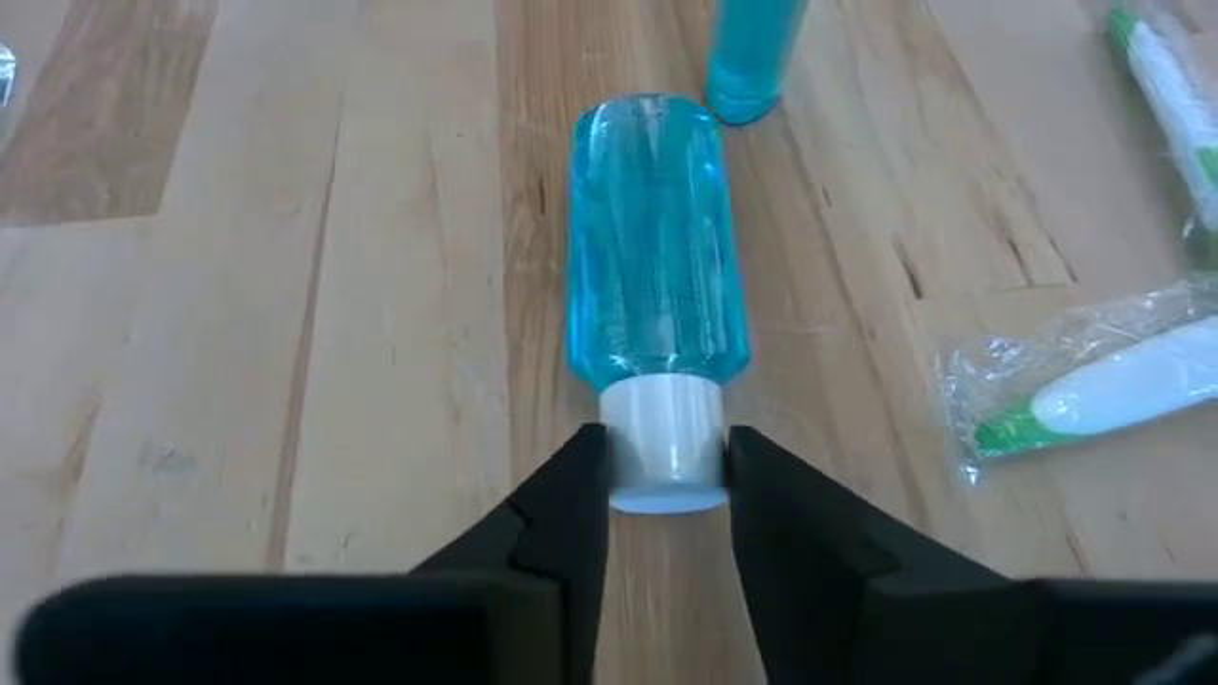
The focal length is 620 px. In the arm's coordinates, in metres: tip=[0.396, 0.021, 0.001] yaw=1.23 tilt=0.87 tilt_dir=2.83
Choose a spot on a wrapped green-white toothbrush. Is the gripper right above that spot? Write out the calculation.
Wrapped green-white toothbrush: pixel (1083, 389)
Going straight down, the gripper lands at: (669, 449)
Gap right in the picture ≈ 0.079 m
Gap up in the picture ≈ 0.012 m
Picture right, in the arm's axes = (cos(yaw), sin(yaw)) = (cos(1.23), sin(1.23)) = (0.334, 0.942)
Picture up, in the arm's axes = (-sin(yaw), cos(yaw)) = (-0.942, 0.334)
Move = gap right × picture right + gap up × picture up = 0.079 × (0.334, 0.942) + 0.012 × (-0.942, 0.334) = (0.015, 0.078) m
Goal = tip + move = (0.396, 0.021) + (0.015, 0.078) = (0.411, 0.099) m
Length of the move = √(0.015² + 0.078²) = 0.079 m
Lined up (within 0.02 m)? 0.079 ≥ 0.02, so no
